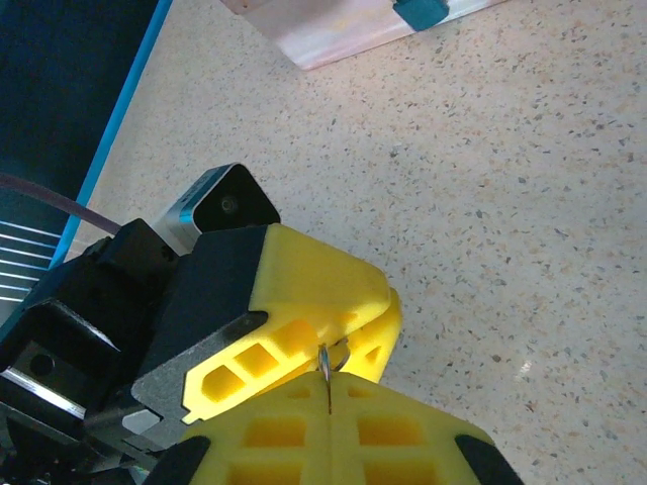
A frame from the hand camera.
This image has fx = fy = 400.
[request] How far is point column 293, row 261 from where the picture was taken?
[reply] That's 0.110 meters.
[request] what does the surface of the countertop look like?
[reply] pale with small dark and tan speckles
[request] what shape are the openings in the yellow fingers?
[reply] they're mostly rounded rectangles.
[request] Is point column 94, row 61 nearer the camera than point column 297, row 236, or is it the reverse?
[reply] Point column 297, row 236 is in front.
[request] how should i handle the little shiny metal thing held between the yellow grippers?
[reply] pinch it gently and don't let it slip
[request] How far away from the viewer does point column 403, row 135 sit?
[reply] Depth: 0.254 meters.
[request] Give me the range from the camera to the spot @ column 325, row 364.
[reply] I'd estimate 0.092 meters.
